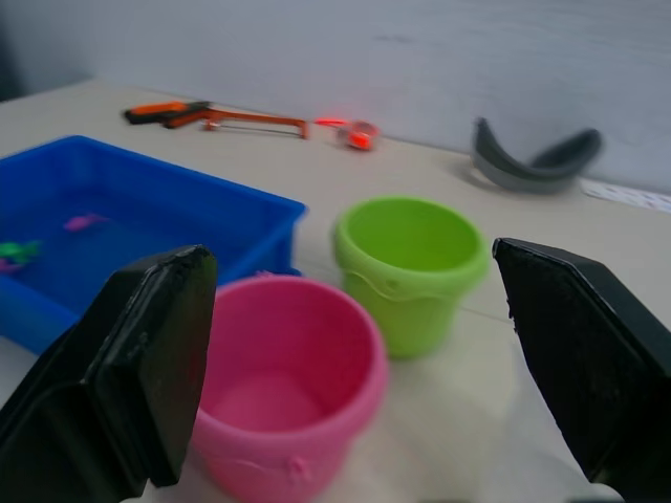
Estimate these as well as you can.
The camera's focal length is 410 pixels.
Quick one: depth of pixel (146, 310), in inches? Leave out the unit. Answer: 2.5
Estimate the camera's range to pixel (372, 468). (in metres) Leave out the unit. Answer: 0.250
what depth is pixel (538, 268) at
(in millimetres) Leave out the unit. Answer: 80
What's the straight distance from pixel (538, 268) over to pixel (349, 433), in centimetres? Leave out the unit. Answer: 14.0
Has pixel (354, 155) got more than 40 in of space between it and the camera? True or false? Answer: false
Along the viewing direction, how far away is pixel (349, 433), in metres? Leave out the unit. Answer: 0.189
